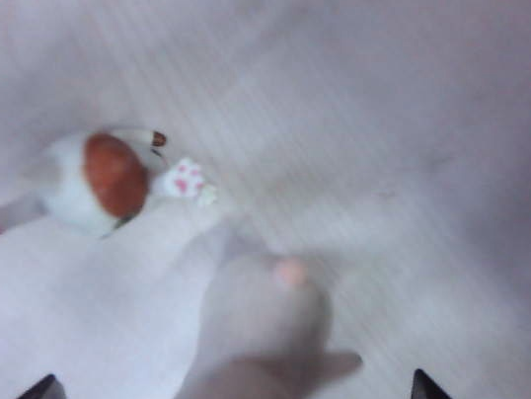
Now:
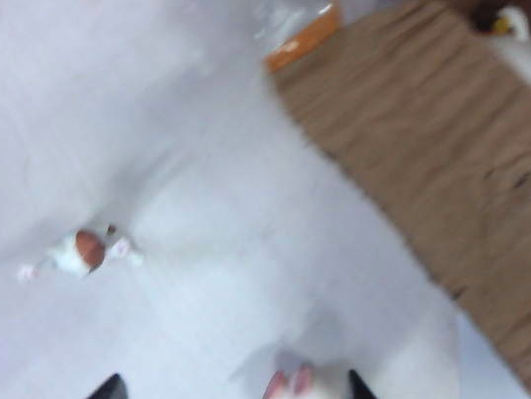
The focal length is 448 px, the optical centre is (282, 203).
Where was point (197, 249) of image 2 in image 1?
[307, 183]
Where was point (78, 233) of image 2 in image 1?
[89, 142]
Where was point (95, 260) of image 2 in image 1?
[127, 201]
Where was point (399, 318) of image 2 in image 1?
out of view
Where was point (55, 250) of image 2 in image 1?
[41, 181]
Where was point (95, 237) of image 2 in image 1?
[126, 154]
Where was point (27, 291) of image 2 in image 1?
[19, 240]
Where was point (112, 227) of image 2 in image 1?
[159, 136]
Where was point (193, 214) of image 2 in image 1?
[302, 121]
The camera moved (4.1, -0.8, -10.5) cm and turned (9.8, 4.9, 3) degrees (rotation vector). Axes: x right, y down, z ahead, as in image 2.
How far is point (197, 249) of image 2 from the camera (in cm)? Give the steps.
Same point in image 1: (307, 183)
Lens distortion: small
With the camera's turn undone = (307, 183) rotated by (-9.8, -4.9, -3) degrees = (270, 260)
Disparity in x = 270 - 197 = 73 px
Pixels from centre = 270 - 282 = -12 px
Depth = (focal length * move right - pixels from centre * move ahead) / disparity = (448 * 4.1 - (-12) * (-10.5)) / 73 = (1836.8 - 126) / 73 = 1710.8 / 73 = 23.4 cm
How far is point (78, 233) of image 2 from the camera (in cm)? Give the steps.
Same point in image 1: (89, 142)
Lens distortion: small
With the camera's turn undone = (89, 142) rotated by (-9.8, -4.9, -3) degrees = (42, 230)
Disparity in x = 42 - 78 = -36 px
Pixels from centre = 42 - 282 = -240 px
Depth = (focal length * move right - pixels from centre * move ahead) / disparity = (448 * 4.1 - (-240) * (-10.5)) / (-36) = (1836.8 - 2520) / (-36) = -683.2 / (-36) = 19.0 cm
